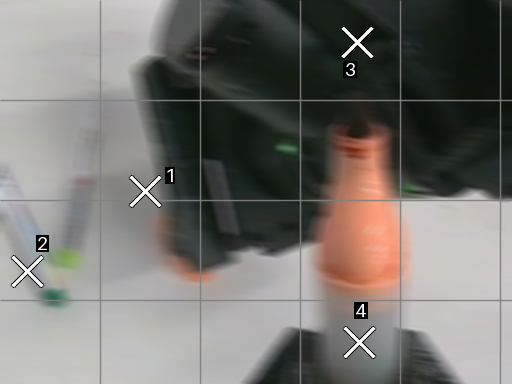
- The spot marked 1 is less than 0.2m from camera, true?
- no
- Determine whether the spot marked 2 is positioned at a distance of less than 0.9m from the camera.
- yes
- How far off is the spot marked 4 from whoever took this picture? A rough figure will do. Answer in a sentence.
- It's about 0.11m away.
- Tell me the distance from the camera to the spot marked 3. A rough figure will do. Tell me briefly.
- Somewhere near 0.21m.
